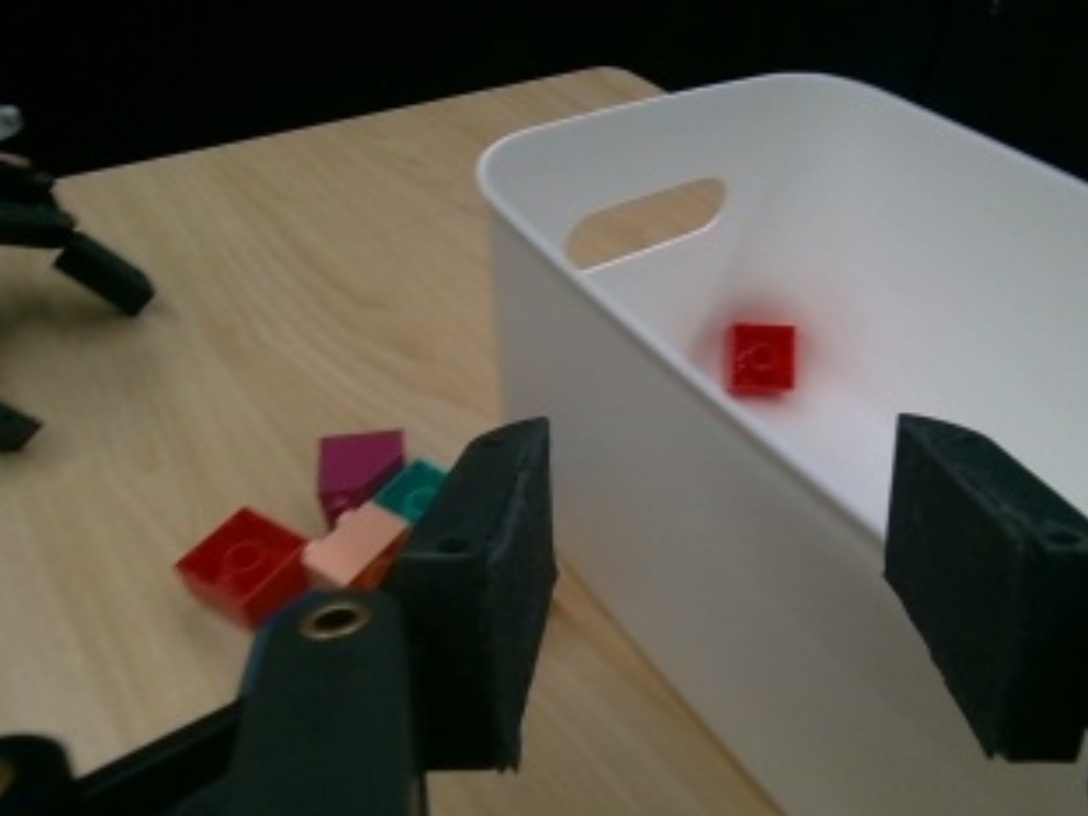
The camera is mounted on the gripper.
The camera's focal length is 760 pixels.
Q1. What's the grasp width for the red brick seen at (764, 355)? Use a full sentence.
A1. The red brick seen at (764, 355) measures 3.4 centimetres across.

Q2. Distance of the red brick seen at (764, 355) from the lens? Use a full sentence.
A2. The depth of the red brick seen at (764, 355) is 37.1 centimetres.

